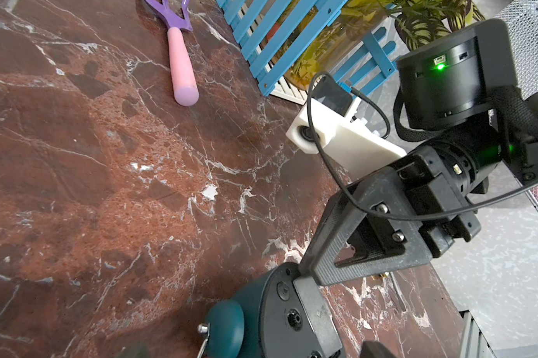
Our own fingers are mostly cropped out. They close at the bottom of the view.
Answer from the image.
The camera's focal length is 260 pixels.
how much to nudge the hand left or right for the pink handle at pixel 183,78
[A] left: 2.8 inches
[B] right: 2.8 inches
A

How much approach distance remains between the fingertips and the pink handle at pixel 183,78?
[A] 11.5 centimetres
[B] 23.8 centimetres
B

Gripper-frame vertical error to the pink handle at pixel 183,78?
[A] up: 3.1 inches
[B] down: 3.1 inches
A

